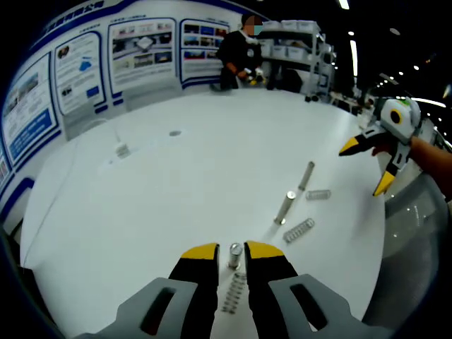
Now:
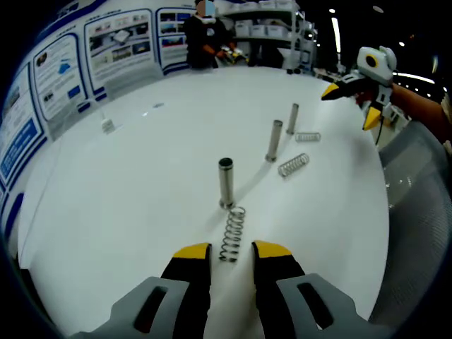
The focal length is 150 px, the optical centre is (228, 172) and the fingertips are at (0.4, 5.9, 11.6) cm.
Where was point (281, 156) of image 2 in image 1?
[289, 217]
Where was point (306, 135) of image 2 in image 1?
[317, 193]
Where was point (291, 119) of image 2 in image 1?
[304, 177]
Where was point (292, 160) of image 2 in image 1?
[298, 226]
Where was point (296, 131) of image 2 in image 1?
[308, 188]
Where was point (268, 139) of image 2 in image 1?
[279, 196]
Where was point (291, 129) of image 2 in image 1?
[303, 185]
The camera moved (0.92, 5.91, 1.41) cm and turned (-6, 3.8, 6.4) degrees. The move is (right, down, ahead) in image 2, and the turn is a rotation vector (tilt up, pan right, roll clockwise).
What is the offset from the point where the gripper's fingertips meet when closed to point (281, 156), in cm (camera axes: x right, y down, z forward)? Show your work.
In image 1: (289, 217)
Lens distortion: too large to triangulate
Depth ≈ 20.7 cm
Right of the camera ≈ 7.7 cm
Down from the camera ≈ -2.4 cm
Offset = (right, down, depth) - fingertips = (7.7, -2.4, 20.7) - (0.4, 5.9, 11.6) = (7.3, -8.3, 9.1) cm
Would closing now pinch that exact spot? no
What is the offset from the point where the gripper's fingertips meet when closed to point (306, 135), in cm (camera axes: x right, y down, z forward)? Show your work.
In image 1: (317, 193)
Lens distortion: too large to triangulate
Depth ≈ 23.2 cm
Right of the camera ≈ 13.8 cm
Down from the camera ≈ -6.6 cm
Offset = (right, down, depth) - fingertips = (13.8, -6.6, 23.2) - (0.4, 5.9, 11.6) = (13.4, -12.5, 11.6) cm
Would closing now pinch that exact spot? no
